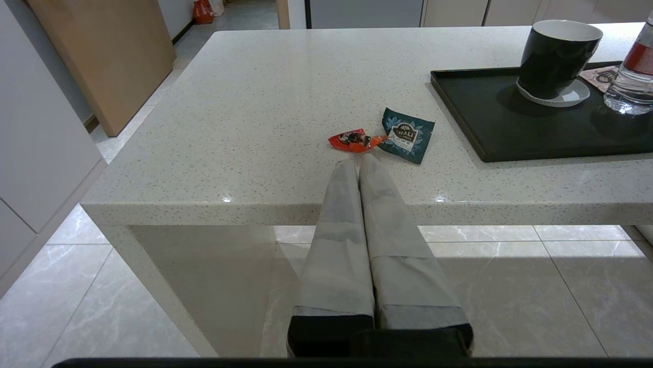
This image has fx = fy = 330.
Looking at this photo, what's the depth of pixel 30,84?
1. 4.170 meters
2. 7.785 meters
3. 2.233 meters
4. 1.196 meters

4. 1.196 meters

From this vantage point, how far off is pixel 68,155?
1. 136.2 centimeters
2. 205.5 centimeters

1. 136.2 centimeters

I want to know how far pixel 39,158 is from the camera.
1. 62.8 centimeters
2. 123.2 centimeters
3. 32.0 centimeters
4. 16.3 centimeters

2. 123.2 centimeters

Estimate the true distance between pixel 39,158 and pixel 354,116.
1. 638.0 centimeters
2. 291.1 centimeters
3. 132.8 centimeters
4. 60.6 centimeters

3. 132.8 centimeters

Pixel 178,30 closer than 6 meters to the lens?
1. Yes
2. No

1. Yes

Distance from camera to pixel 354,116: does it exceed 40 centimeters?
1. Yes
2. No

1. Yes

